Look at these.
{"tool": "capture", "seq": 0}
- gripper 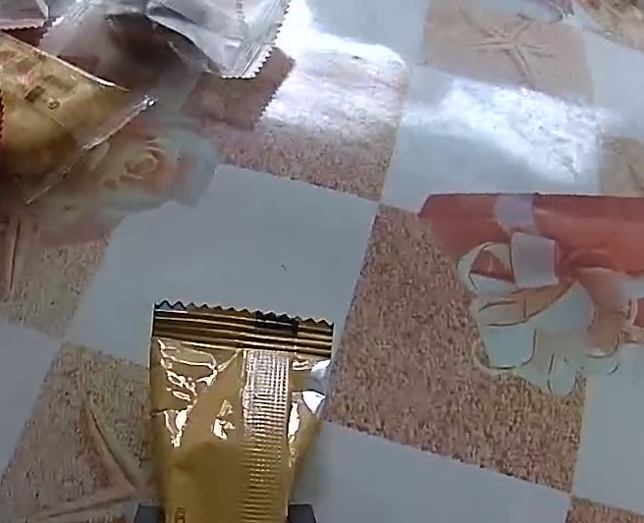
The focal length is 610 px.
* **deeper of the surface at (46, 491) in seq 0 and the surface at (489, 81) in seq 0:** The surface at (489, 81) in seq 0
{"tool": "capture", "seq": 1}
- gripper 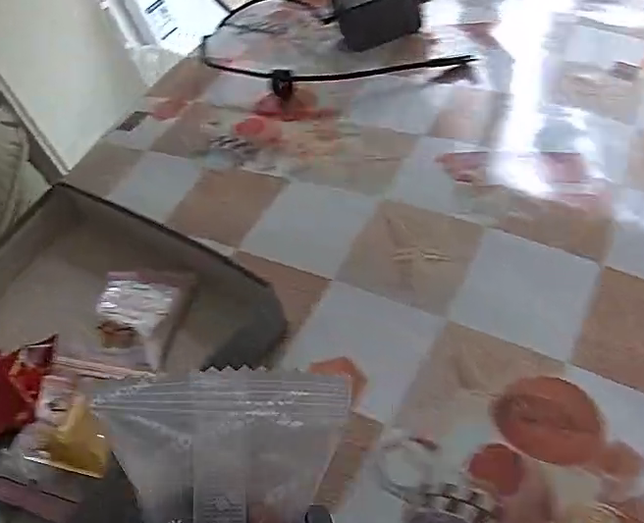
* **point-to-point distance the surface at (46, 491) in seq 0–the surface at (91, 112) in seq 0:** 10.9 cm
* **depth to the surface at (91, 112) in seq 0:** 16.7 cm
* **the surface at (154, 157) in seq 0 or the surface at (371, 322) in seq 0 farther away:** The surface at (154, 157) in seq 0
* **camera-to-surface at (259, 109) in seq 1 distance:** 45.3 cm
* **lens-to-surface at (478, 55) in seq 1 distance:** 43.9 cm
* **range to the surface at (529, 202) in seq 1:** 33.5 cm
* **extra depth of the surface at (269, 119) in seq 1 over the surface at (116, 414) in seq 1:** 33.0 cm
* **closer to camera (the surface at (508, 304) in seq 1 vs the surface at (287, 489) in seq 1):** The surface at (287, 489) in seq 1
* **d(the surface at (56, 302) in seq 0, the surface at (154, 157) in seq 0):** 5.3 cm
